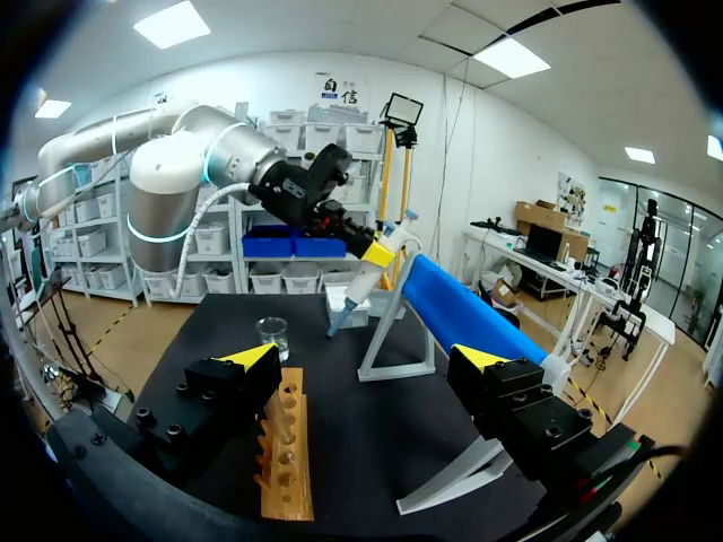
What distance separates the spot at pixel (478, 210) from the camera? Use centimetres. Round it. 271
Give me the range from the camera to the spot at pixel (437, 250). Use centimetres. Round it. 274
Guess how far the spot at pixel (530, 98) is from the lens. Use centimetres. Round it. 194
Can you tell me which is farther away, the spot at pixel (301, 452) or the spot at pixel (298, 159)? spot at pixel (298, 159)
